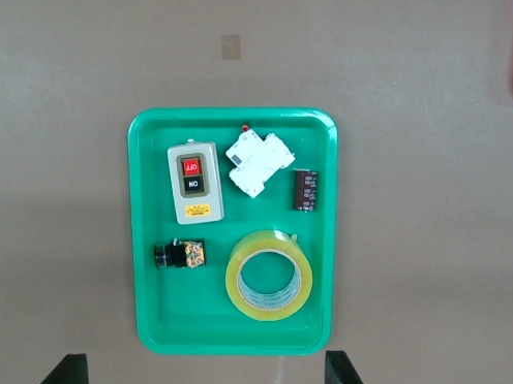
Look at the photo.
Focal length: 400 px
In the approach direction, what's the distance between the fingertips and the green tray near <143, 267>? It's 36.3 centimeters.
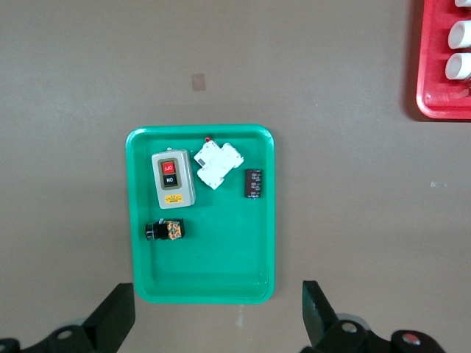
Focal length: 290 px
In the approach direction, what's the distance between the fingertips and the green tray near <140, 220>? It's 35.8 centimeters.
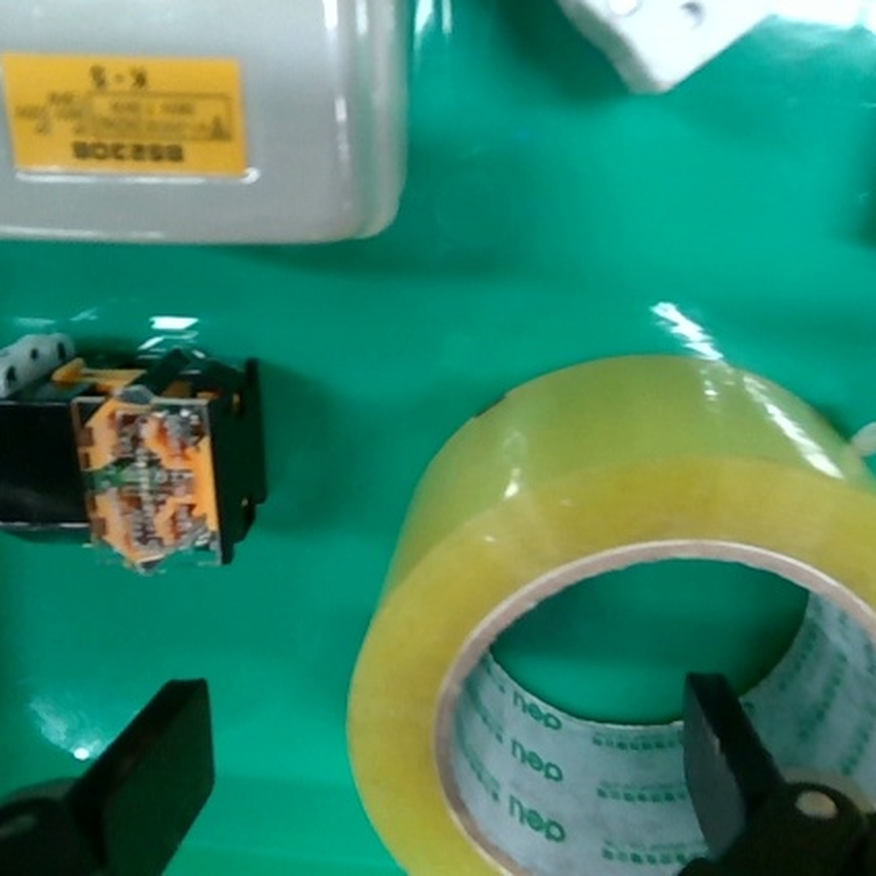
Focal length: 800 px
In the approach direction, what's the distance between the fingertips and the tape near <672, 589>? It's 1.7 centimeters.
